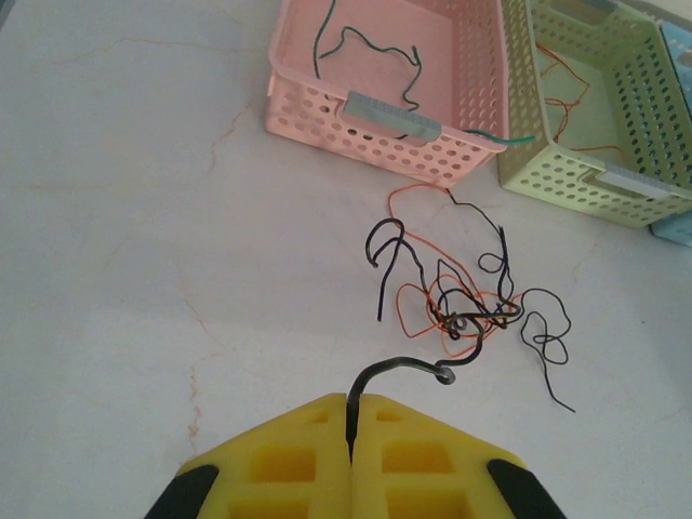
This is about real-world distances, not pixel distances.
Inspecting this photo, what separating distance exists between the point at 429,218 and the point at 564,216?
17.2 centimetres

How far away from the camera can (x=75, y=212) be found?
0.306 meters

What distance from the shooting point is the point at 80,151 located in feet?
1.063

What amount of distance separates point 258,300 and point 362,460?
266mm

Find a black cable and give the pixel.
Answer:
[397, 361]

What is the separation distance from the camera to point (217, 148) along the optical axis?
36.3 cm

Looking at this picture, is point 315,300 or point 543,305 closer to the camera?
point 315,300

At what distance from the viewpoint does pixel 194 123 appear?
36.5 centimetres

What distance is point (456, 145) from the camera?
359 mm

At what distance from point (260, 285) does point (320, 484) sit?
0.275 meters

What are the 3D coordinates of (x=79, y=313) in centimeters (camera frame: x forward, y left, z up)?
(28.2, 17.9, -3.6)

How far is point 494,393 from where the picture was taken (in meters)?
0.355

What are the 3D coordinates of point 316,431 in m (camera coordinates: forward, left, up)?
(0.075, 0.005, -0.030)

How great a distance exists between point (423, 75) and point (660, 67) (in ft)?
1.006

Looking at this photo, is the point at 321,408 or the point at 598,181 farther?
the point at 598,181

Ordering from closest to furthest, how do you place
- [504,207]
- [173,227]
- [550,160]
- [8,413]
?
[8,413] → [173,227] → [550,160] → [504,207]

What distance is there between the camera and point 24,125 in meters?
0.318

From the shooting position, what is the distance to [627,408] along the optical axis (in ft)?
1.288
